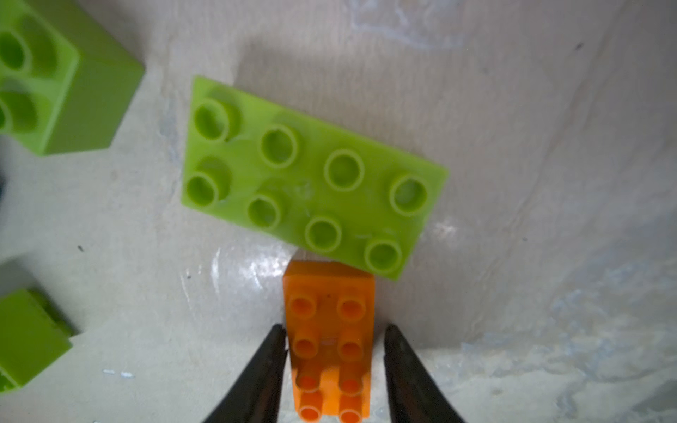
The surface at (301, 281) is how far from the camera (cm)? approx. 8.1cm
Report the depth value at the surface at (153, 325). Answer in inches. approx. 4.2in
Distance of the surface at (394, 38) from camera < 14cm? yes
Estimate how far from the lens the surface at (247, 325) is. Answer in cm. approx. 10.2cm
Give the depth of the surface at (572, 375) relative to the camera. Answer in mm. approx. 95mm
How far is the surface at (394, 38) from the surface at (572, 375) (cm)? approx. 13.5cm
